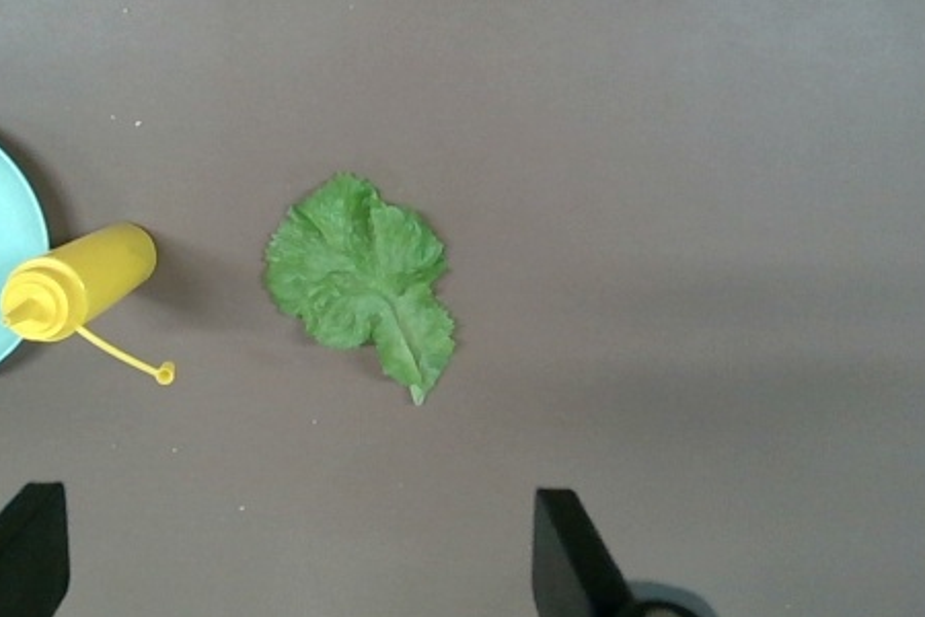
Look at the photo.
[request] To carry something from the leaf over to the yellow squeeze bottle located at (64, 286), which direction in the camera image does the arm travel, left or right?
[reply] Left.
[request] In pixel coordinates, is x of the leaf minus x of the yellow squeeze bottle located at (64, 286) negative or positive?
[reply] Positive.
